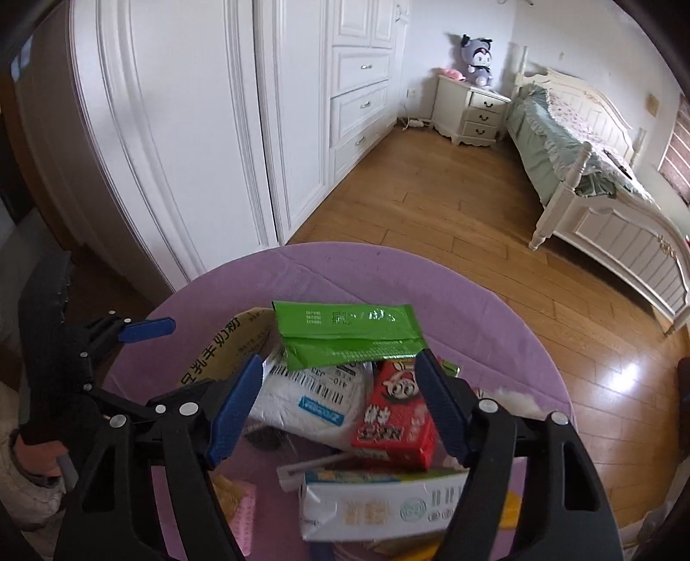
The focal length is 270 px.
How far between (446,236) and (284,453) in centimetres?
121.9

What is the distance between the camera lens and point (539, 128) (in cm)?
125.9

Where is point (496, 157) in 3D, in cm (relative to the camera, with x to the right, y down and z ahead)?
(147.0, -120.9, 193.2)

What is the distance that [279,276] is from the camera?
0.293 metres

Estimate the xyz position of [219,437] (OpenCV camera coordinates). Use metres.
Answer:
(-0.036, 0.045, 0.064)

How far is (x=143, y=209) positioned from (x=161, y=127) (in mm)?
175

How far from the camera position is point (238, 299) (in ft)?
0.907

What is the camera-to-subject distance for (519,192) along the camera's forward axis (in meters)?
1.569

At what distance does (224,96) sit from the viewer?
471 millimetres

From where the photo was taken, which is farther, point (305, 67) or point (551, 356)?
point (551, 356)

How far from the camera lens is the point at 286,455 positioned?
190 millimetres

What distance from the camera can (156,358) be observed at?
9.07 inches

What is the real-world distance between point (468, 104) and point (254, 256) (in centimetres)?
241.6

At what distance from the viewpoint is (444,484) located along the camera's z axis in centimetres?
11.1

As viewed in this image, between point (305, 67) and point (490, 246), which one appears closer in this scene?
point (305, 67)

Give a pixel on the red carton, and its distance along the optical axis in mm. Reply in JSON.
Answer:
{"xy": [395, 416], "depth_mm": 155}

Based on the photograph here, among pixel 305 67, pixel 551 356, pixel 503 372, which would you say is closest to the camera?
pixel 503 372

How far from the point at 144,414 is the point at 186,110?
23.56 inches
